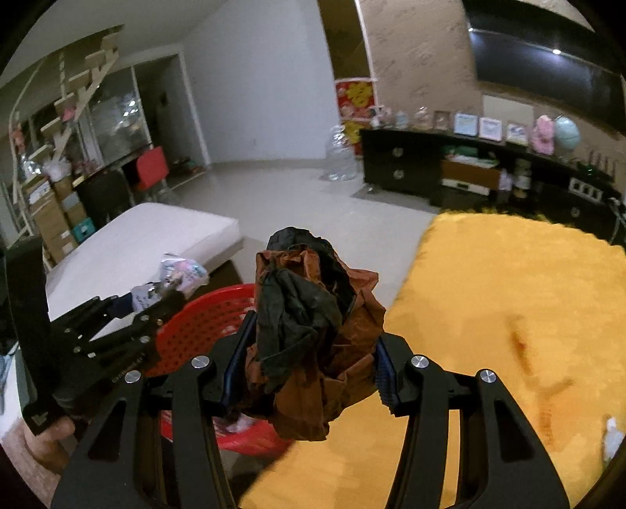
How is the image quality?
Well lit, slightly soft, with wide-angle distortion.
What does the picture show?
A black gripper holds a crumpled brown and black cloth-like bundle in a living room, with a red basket, a yellow-covered surface and a long black cabinet in view.
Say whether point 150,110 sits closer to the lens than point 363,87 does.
no
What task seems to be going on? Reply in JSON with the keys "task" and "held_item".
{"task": "moving crumpled fabric, possibly sorting laundry", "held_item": "crumpled brown and black cloth-like bundle"}
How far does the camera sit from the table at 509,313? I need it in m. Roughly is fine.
0.24 m
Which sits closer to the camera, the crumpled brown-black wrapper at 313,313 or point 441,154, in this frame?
the crumpled brown-black wrapper at 313,313
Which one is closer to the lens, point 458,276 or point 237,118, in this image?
point 458,276
